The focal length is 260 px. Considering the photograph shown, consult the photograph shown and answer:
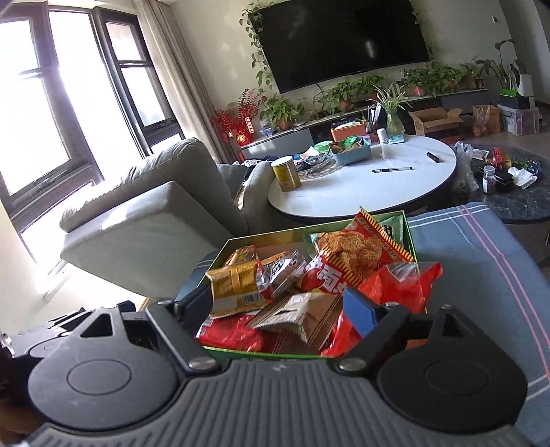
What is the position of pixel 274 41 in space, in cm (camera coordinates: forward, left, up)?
(191.8, 2.3, 174.3)

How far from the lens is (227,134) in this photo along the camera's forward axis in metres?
2.369

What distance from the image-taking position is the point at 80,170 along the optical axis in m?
1.092

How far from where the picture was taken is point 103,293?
1.034 metres

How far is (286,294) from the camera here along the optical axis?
0.971ft

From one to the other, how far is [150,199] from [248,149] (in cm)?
198.5

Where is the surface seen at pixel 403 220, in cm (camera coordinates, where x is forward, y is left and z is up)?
(30.4, -16.4, 1.1)

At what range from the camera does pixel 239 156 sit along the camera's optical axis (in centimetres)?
245.2

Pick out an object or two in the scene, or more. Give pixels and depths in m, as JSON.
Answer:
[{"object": "yellow packet", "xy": [235, 285], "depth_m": 0.290}]

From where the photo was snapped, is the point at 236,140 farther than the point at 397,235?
Yes

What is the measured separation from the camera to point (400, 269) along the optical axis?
208mm

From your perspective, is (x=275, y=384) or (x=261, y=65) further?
(x=261, y=65)

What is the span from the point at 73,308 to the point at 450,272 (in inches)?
51.29

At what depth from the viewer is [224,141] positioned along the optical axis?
2394mm

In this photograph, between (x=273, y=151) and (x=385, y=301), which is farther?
(x=273, y=151)

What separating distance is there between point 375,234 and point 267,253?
0.551 feet

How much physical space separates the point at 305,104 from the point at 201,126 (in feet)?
3.301

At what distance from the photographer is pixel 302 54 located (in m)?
1.974
